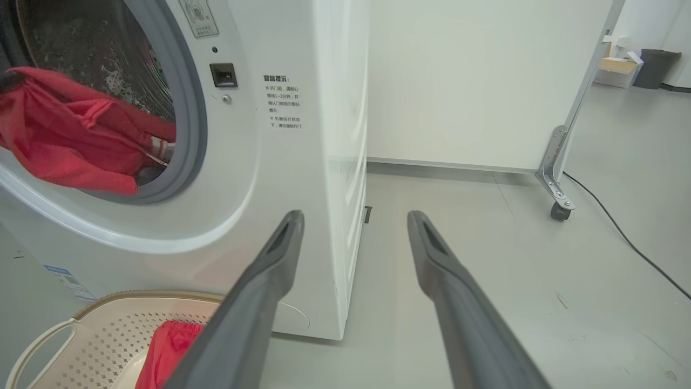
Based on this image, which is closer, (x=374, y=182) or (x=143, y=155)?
(x=143, y=155)

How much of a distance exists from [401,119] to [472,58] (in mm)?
237

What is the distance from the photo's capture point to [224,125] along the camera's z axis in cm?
25.7

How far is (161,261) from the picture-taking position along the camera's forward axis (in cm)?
37.5

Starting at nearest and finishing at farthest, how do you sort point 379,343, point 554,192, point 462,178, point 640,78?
1. point 379,343
2. point 554,192
3. point 462,178
4. point 640,78

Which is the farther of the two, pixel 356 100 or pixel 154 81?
pixel 154 81

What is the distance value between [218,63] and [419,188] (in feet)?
2.470

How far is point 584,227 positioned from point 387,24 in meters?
0.759

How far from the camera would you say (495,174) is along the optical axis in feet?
3.136

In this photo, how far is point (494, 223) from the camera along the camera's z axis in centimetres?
73.5

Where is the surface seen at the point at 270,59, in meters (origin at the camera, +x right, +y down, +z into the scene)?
(-0.056, -0.101, 0.200)

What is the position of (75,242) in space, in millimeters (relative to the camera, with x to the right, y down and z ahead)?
(-405, 75, 383)

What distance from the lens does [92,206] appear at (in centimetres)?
35.9

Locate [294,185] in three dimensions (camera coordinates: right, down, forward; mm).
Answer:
(-50, -7, 266)

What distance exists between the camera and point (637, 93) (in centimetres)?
187.3

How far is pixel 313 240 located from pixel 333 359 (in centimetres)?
26.5

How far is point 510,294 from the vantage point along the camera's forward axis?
55.0 cm

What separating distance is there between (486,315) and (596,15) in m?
0.858

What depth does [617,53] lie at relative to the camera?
210.2cm

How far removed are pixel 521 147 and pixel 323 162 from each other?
78.6 centimetres

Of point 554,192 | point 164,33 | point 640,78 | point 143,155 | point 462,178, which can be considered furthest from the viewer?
point 640,78

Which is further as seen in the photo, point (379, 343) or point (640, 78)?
point (640, 78)

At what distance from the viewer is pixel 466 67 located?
2.263 ft
